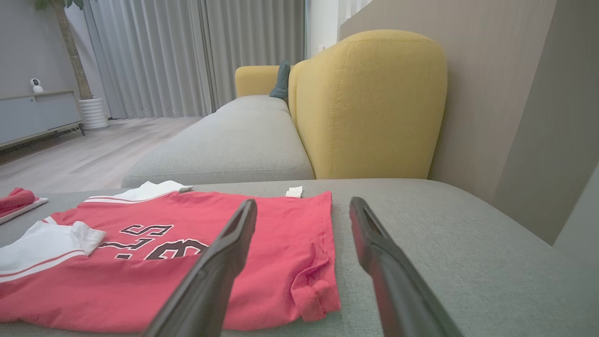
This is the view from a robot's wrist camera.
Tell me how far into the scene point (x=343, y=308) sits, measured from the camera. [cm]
roughly 21.4 cm
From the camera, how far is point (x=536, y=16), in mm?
roughly 361 mm
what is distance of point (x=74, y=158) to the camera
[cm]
roughly 180.2 cm
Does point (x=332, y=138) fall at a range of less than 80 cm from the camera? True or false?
true
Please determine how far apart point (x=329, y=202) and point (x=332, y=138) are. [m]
roughly 0.289 m
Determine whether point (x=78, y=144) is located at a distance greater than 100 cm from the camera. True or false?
true
